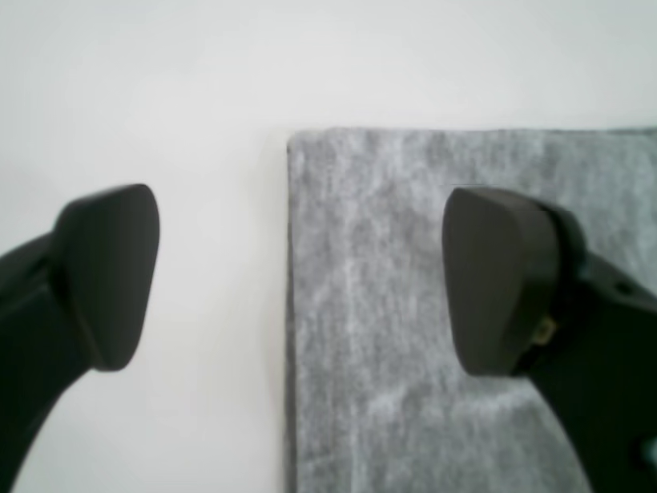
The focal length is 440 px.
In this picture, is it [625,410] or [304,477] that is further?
[304,477]

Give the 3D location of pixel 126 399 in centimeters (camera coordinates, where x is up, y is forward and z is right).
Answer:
(-5.1, 14.1, -6.7)

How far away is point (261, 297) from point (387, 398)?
5.3cm

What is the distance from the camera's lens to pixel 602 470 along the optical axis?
69 millimetres

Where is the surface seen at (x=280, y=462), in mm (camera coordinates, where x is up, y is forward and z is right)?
(-71, 141, -16)

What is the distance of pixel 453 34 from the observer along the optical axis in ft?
0.537

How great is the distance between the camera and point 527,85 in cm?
16.2

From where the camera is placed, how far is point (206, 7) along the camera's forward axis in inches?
6.32

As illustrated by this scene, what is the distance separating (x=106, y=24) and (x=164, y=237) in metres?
0.085

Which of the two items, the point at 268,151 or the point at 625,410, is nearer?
the point at 625,410

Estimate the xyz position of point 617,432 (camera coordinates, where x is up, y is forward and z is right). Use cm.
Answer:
(-2.8, 6.6, 4.3)

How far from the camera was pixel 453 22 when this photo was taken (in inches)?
6.47

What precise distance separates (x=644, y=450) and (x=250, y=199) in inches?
4.83

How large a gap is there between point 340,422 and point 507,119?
12.1cm

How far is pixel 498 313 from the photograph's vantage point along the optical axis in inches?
3.03

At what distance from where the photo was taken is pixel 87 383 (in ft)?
0.462

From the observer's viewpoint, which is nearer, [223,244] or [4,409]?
[4,409]

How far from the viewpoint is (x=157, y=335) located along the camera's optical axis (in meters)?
0.144

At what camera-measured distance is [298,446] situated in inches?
5.55

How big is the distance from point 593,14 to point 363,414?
0.170 meters

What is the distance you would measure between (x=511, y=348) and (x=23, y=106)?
17.6cm
